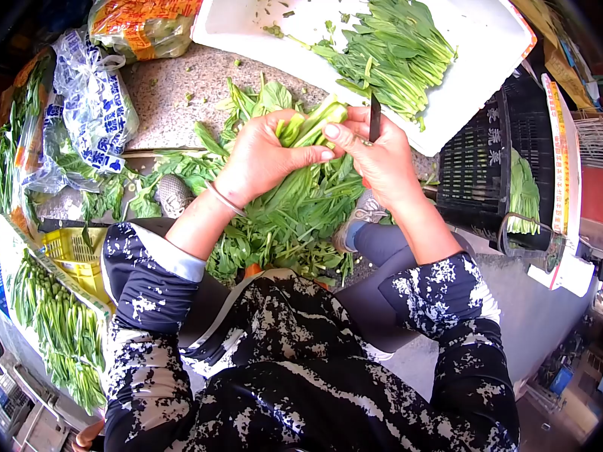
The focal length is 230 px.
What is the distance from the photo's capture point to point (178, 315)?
0.218 metres

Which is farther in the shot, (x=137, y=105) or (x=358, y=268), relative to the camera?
(x=358, y=268)

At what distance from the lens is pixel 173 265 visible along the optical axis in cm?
20.4

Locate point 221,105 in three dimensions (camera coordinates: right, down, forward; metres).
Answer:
(-0.198, -0.304, 0.499)

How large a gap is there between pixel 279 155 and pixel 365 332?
1.086 feet

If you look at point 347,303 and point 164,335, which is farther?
point 347,303

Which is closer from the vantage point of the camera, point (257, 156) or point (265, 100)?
point (257, 156)

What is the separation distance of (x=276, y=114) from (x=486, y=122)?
54.2cm

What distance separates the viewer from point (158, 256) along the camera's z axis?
0.203 m

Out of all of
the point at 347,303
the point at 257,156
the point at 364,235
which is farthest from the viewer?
the point at 364,235

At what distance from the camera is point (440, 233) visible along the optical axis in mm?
225

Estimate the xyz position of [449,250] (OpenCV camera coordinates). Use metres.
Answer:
(0.171, 0.026, 0.228)

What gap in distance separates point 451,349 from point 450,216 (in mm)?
483

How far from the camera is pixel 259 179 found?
8.58 inches

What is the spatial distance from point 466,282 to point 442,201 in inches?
18.27

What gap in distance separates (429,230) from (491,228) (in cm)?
35.6

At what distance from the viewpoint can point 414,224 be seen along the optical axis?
0.224m

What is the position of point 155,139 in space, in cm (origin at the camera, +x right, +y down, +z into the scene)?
(-37.4, -22.9, 48.4)

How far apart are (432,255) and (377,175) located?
11.2 centimetres

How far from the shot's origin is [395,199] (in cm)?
21.9

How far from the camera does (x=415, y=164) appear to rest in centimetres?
61.3

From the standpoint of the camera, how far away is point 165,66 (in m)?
0.446

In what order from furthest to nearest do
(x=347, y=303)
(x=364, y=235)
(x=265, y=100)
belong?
(x=364, y=235) > (x=265, y=100) > (x=347, y=303)
